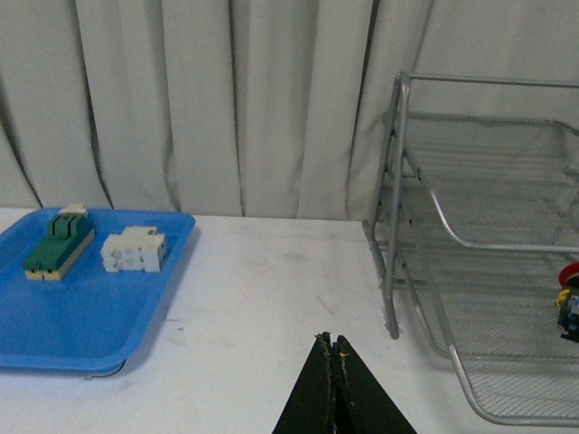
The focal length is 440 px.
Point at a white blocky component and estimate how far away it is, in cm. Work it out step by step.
Position in the image: (131, 251)
Opposite edges: (101, 249), (166, 249)
Size in the image = 166 - 101 = 65 px
Real size: about 8.3 cm
Depth = focal length * real size / size in the image = 440 * 8.3 / 65 = 56.2 cm
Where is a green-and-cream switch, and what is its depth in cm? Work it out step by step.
Position in the image: (58, 244)
Opposite edges: (31, 279), (86, 213)
Size in the image = sqrt((86 - 31)^2 + (279 - 213)^2) = 86 px
Real size: about 12.3 cm
Depth = focal length * real size / size in the image = 440 * 12.3 / 86 = 62.9 cm
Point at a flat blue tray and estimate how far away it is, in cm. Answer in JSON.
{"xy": [2, 324], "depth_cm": 49.5}
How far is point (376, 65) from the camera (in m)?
0.587
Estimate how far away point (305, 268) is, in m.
0.613
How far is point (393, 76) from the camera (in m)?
0.598
